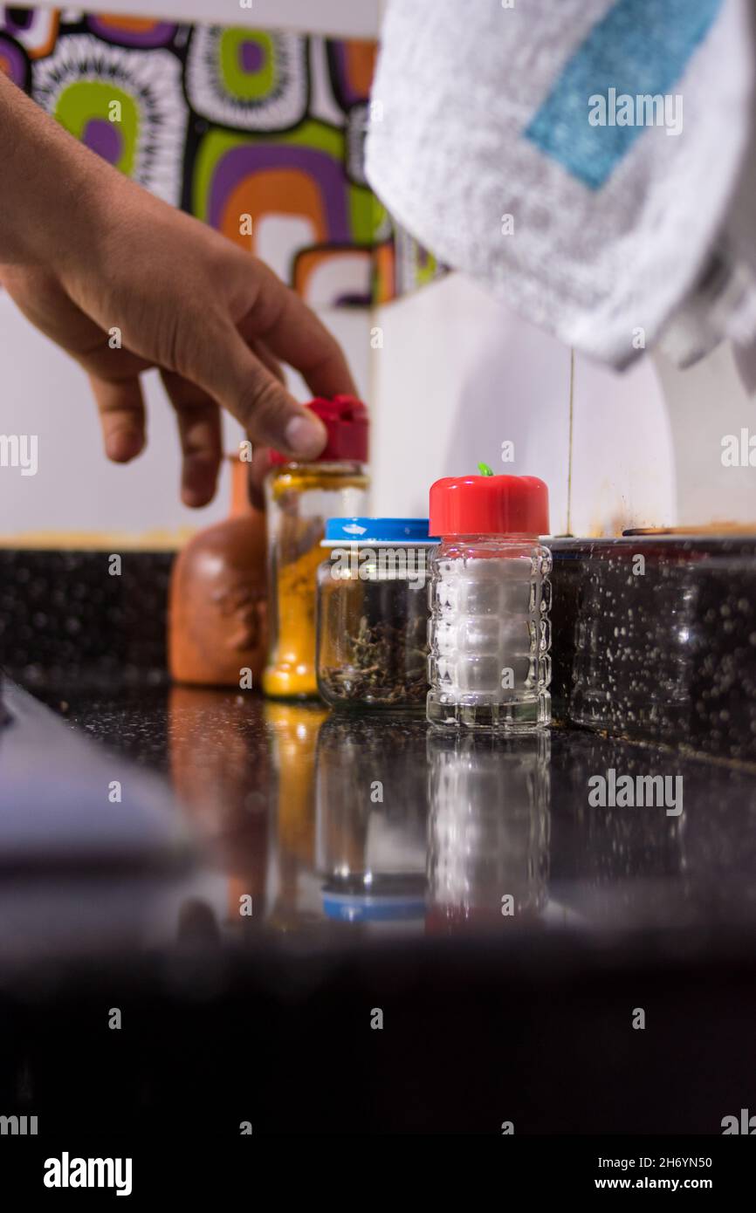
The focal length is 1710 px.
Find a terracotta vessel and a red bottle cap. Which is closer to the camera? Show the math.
Terracotta vessel: pixel (221, 598), depth: about 74.2 cm
Red bottle cap: pixel (489, 506), depth: about 53.9 cm
Depths: 53.9 < 74.2
Answer: red bottle cap
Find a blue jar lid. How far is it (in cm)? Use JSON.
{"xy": [378, 531], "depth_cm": 58.9}
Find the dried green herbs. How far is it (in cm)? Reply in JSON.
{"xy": [382, 664], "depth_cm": 59.8}
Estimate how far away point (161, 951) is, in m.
0.348
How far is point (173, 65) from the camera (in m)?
0.836
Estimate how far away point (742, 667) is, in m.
0.482
